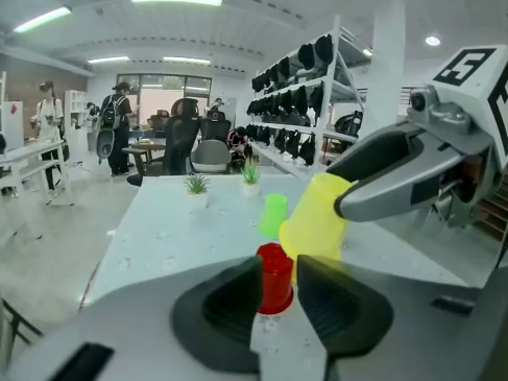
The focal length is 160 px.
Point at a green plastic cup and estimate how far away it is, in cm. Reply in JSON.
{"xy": [273, 215], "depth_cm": 31.6}
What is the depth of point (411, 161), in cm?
9.5
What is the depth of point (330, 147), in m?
5.96
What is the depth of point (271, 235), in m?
0.32
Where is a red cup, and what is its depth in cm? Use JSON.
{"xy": [275, 264], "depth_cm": 16.5}
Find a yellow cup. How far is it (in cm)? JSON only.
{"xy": [313, 231], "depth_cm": 13.0}
